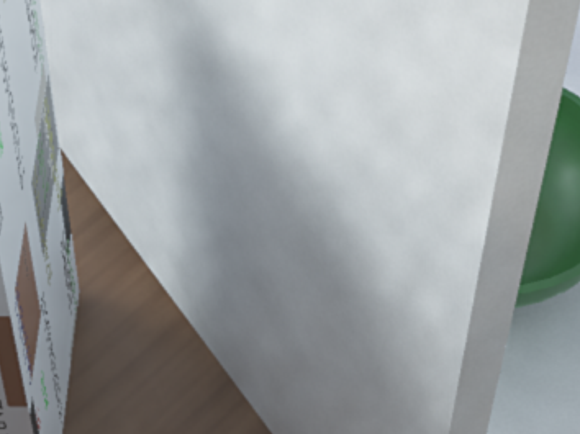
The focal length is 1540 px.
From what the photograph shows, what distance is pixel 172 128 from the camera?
0.429 m

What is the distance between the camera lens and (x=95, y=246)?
1.675 feet

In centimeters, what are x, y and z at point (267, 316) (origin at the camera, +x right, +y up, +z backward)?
(-0.6, -2.8, -42.5)

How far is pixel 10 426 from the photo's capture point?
15.82 inches

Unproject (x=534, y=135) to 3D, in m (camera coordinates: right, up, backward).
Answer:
(0.045, 0.015, -0.284)

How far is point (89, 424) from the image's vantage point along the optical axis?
1.524ft

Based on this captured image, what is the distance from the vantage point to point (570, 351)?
47.2 centimetres

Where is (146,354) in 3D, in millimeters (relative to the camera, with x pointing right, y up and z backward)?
(-45, -43, -482)

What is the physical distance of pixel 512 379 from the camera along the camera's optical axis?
1.524 ft

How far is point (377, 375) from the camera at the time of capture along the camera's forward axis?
0.374 meters

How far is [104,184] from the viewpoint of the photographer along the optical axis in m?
0.511

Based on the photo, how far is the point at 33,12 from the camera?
0.392 meters
